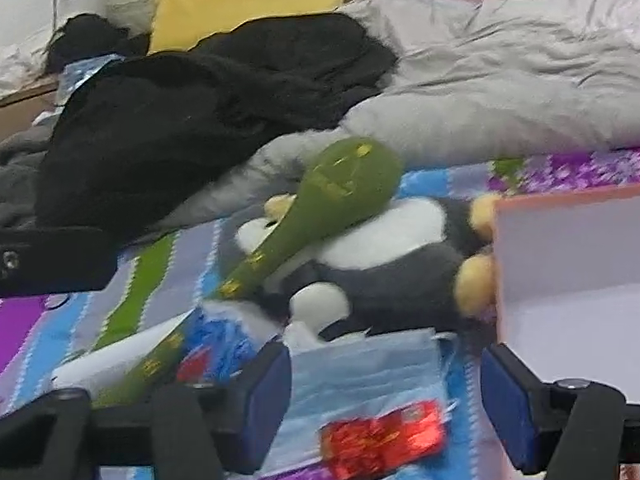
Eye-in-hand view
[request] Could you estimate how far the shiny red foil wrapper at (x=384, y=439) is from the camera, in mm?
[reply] The depth is 475 millimetres.
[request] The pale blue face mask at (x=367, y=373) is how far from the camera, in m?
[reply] Its depth is about 0.510 metres.
